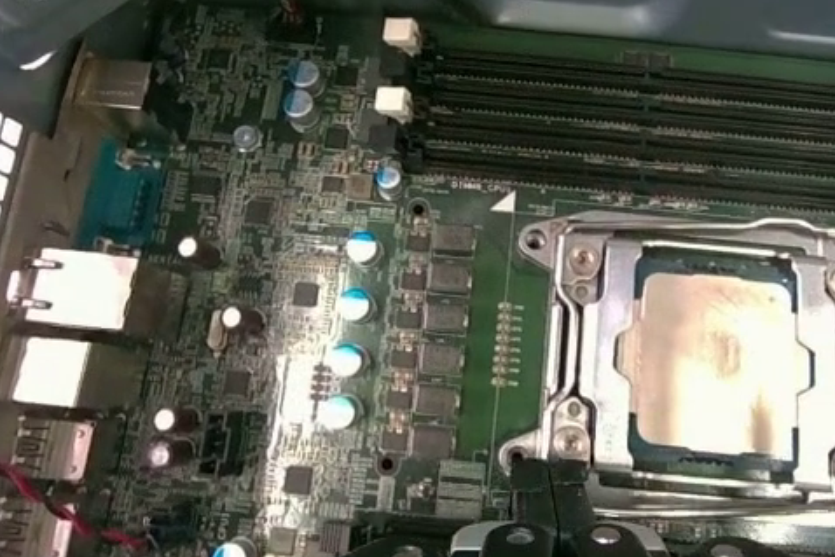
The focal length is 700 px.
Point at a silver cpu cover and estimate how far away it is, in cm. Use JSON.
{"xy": [718, 365], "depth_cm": 17.2}
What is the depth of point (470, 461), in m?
0.172
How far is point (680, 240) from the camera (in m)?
0.184
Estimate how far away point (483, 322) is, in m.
0.181
